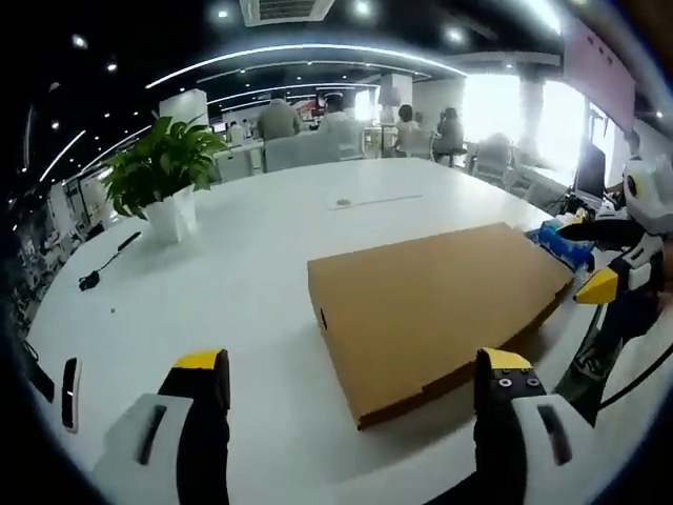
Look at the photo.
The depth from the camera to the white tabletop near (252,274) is 355 millimeters.
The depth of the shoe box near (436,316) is 161 millimeters.
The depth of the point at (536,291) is 164 millimeters.
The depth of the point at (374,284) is 194 millimeters.
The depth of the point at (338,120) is 2183 millimeters.
